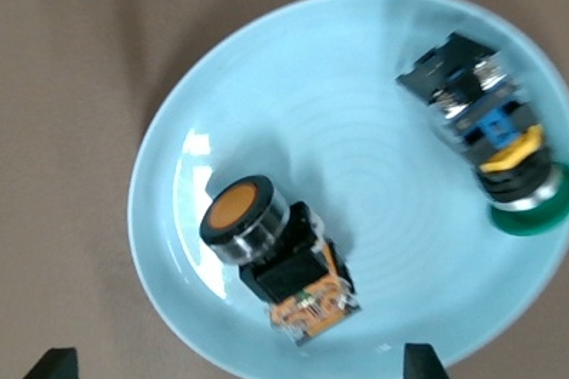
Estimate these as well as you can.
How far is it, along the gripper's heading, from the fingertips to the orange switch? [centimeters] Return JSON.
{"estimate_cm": 5.3}

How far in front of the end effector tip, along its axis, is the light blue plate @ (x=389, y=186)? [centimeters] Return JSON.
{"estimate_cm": 7.8}

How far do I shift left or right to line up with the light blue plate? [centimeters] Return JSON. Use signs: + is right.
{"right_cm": 5.8}

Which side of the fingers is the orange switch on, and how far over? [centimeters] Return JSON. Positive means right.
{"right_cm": 0.8}

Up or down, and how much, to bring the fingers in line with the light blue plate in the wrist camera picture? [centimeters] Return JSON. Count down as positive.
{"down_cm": -3.9}

